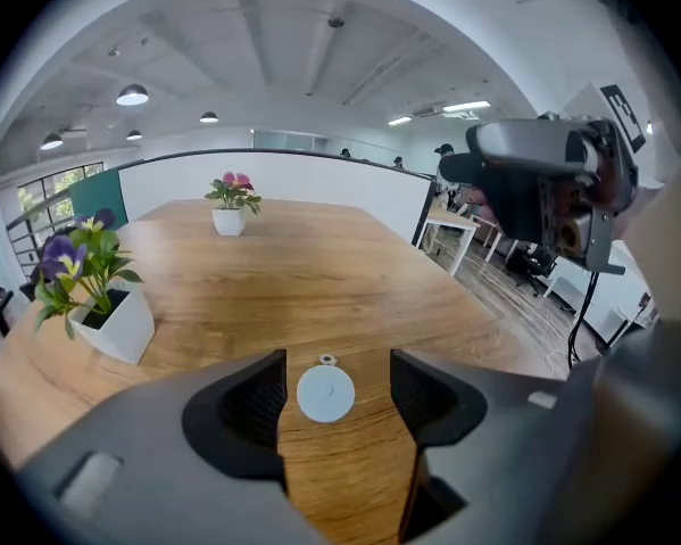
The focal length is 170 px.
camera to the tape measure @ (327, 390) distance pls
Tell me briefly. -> Estimated at 132 mm.
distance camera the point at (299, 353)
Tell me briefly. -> 171 mm from the camera.
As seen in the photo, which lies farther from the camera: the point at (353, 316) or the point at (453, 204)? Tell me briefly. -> That would be the point at (453, 204).
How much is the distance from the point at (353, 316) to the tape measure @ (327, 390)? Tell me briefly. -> Roughly 109 mm in a straight line.
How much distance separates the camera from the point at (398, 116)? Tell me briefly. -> Depth: 4165 mm.
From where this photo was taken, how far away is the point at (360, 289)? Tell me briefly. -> I'd estimate 285 mm.
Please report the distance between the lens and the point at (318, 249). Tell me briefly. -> About 382 mm.
